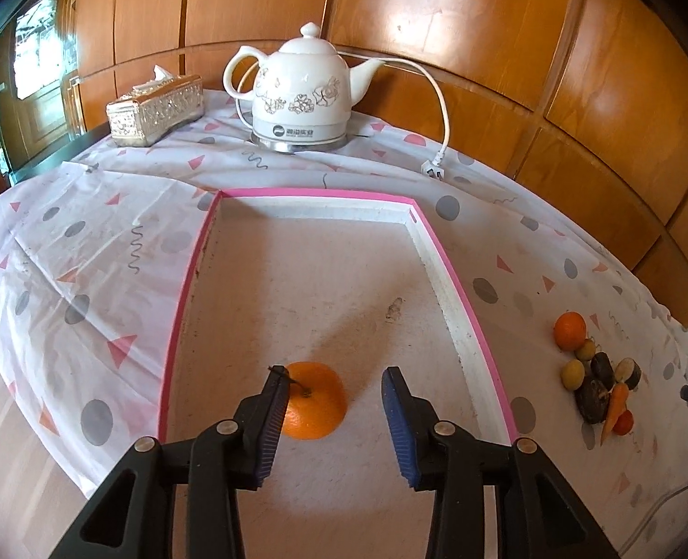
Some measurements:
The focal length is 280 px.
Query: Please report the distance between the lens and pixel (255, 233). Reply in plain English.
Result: It's roughly 23.5 centimetres from the lens.
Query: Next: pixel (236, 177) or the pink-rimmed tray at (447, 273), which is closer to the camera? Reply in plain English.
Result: Going with the pink-rimmed tray at (447, 273).
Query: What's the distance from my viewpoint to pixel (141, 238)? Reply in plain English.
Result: 21.8 centimetres or so.
